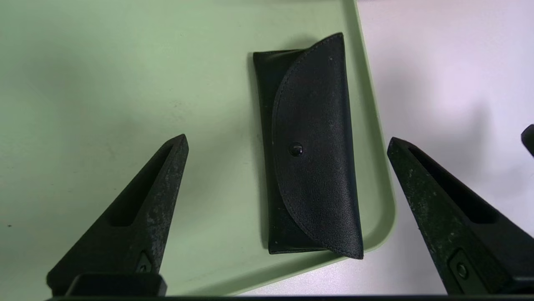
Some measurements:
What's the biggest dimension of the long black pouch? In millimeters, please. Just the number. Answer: 154
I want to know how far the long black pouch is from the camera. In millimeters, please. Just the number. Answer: 199
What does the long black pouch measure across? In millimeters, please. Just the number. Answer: 67
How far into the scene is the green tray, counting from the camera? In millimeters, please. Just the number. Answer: 201
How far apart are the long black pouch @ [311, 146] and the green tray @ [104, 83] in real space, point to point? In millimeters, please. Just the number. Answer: 162
